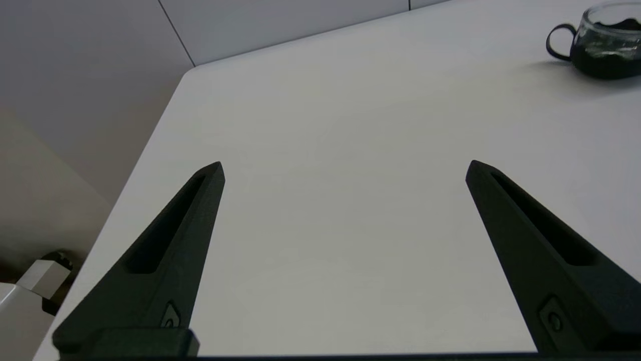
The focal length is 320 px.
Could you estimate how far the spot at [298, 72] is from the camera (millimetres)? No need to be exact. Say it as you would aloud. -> four hundred eighty-nine millimetres
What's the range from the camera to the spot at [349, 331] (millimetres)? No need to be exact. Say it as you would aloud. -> two hundred fourteen millimetres
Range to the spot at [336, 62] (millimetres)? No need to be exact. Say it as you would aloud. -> four hundred eighty-one millimetres
